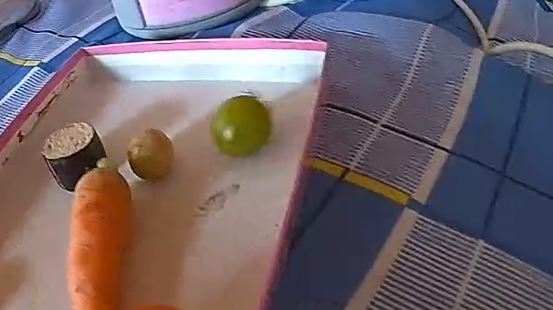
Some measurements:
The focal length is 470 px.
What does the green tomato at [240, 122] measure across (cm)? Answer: 3.1 centimeters
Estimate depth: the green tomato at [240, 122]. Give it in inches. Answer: 9.4 inches
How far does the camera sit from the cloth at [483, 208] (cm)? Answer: 21.0 centimeters
